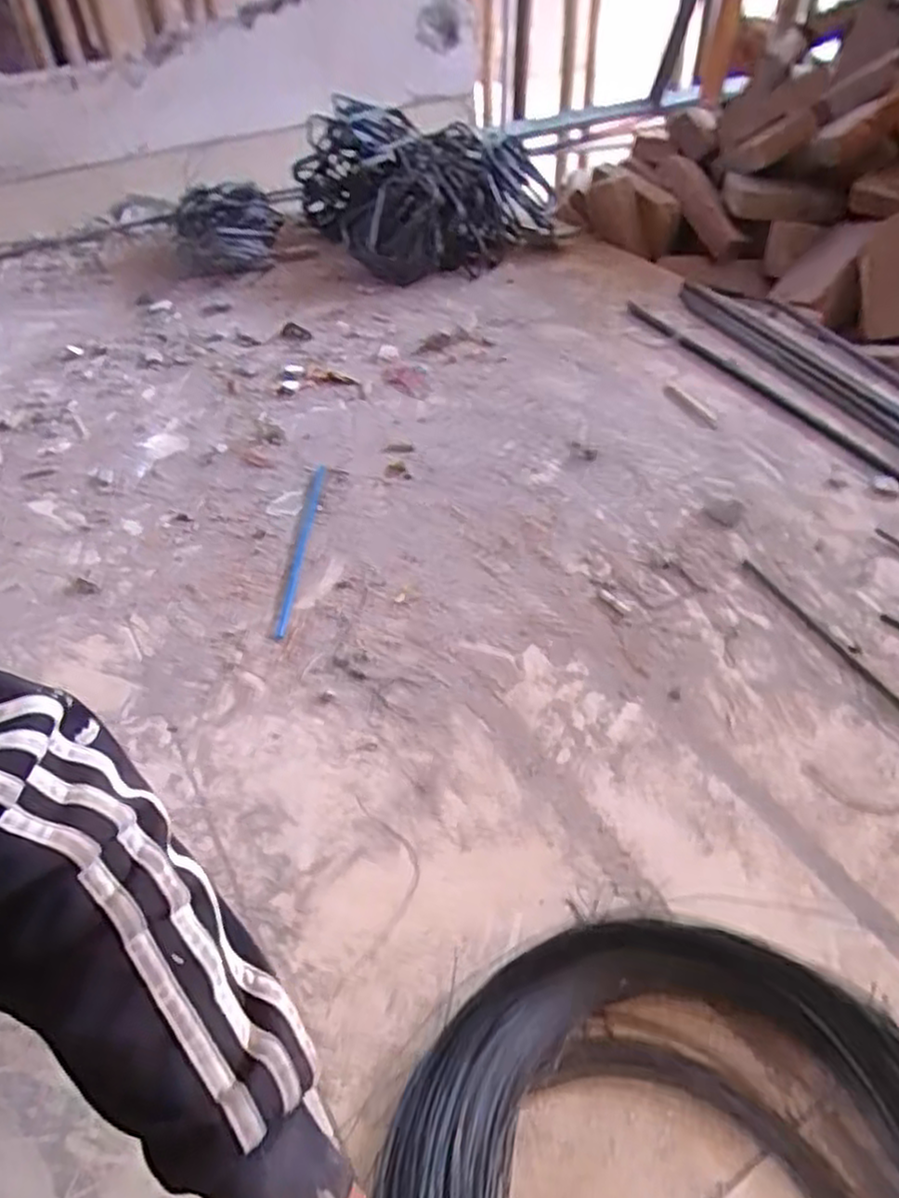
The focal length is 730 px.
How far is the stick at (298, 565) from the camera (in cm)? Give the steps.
Opposite edges: (320, 466), (276, 641)
Physical size ≈ 19.5 cm
Apparent size = √((320 − 276)² + (641 − 466)²) = 180 px
Distance = focal length × physical size ÷ apparent size = 730 × 19.5 ÷ 180 = 79.1 cm
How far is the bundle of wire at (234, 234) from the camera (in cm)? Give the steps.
Opposite edges: (172, 223), (282, 223)
Physical size ≈ 18.5 cm
Apparent size = 282 − 172 = 110 px
Distance = focal length × physical size ÷ apparent size = 730 × 18.5 ÷ 110 = 122.8 cm
